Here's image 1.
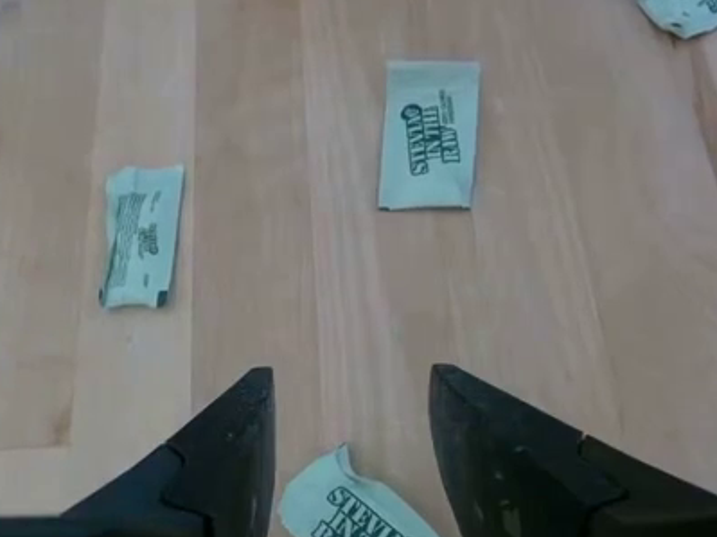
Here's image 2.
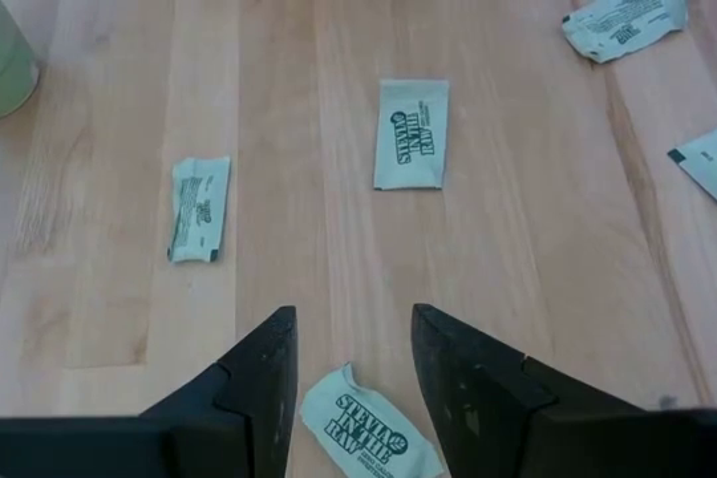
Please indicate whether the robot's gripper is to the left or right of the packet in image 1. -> right
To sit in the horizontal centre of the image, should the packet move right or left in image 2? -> right
